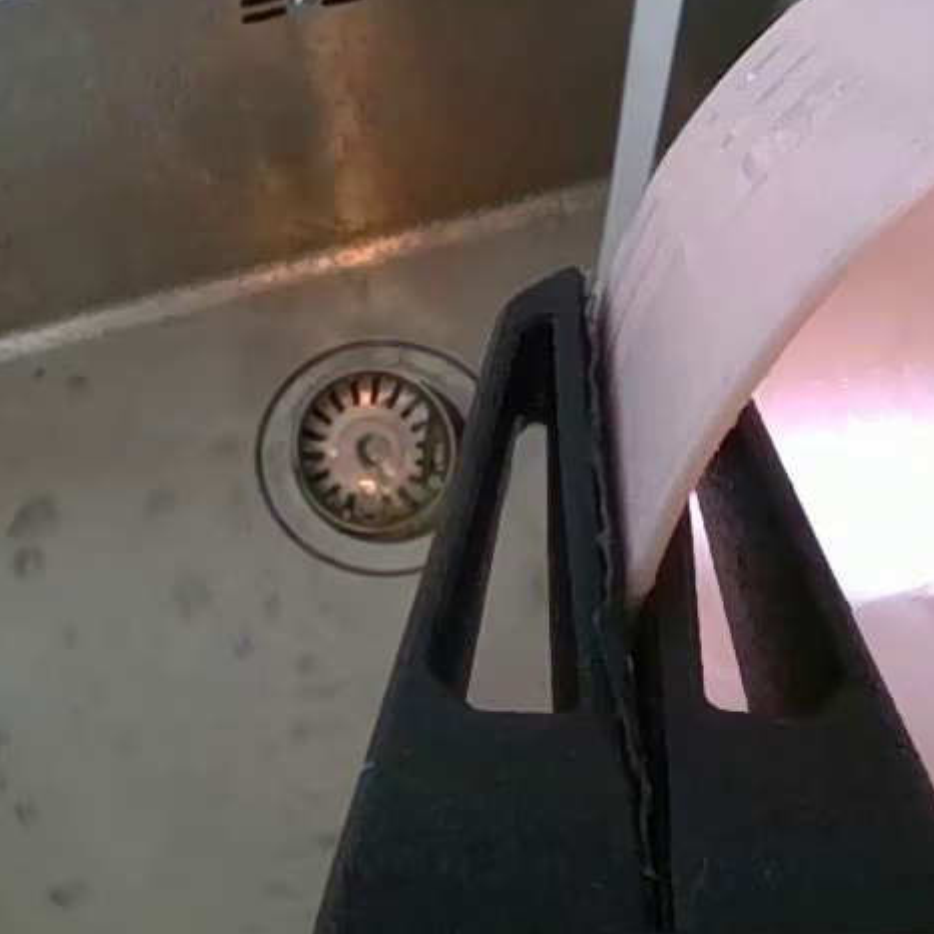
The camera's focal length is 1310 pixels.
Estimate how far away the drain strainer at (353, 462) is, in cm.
59.4
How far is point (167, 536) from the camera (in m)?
0.565
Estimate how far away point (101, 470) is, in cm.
56.8
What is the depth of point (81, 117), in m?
0.479
